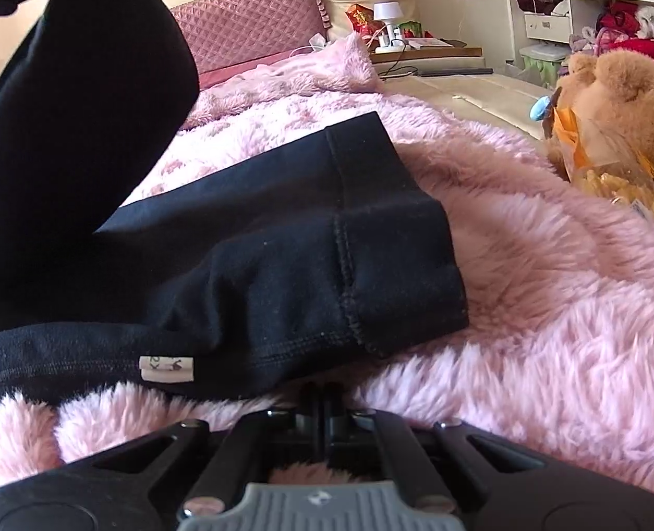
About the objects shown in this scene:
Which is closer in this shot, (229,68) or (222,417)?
(222,417)

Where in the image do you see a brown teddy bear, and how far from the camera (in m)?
[627, 107], 0.213 m

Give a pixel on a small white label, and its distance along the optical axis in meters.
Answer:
[167, 369], 0.127 meters

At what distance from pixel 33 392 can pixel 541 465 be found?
183mm

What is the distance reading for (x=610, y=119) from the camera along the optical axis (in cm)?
21.9

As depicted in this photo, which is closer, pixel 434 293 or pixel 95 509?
pixel 95 509

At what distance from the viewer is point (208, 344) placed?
13.1 cm

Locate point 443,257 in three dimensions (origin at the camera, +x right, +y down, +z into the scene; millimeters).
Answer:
(37, -3, 121)

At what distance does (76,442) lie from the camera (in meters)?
0.11

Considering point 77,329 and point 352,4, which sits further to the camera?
point 352,4

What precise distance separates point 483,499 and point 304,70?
0.84 meters

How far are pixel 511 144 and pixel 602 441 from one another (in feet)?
0.98

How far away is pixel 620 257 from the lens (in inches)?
5.33

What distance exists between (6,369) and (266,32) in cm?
192.6

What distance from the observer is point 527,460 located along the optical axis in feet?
0.21

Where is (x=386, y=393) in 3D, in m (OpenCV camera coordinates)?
(0.019, 0.040, 0.119)

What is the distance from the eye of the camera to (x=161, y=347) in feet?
0.43

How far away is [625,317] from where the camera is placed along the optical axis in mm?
106

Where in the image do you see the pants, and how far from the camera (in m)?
(273,263), 0.134 m

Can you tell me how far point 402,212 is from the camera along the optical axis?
128mm
